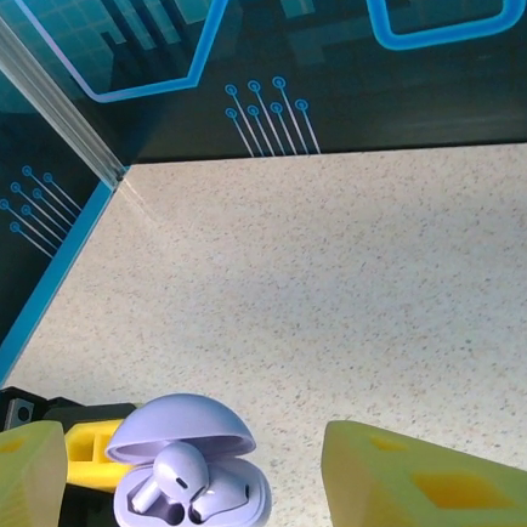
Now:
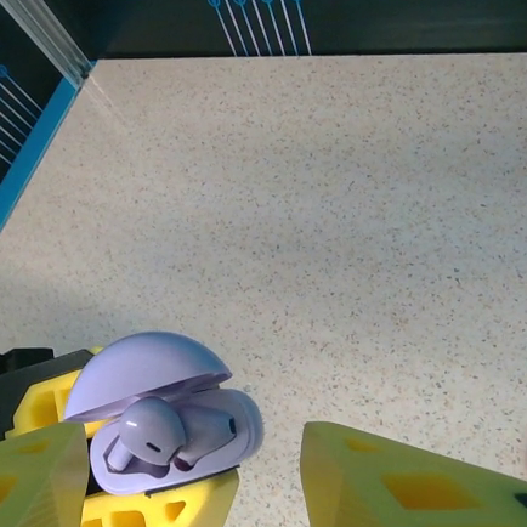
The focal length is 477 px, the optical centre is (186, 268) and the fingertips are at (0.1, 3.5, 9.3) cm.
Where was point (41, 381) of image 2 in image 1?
[86, 422]
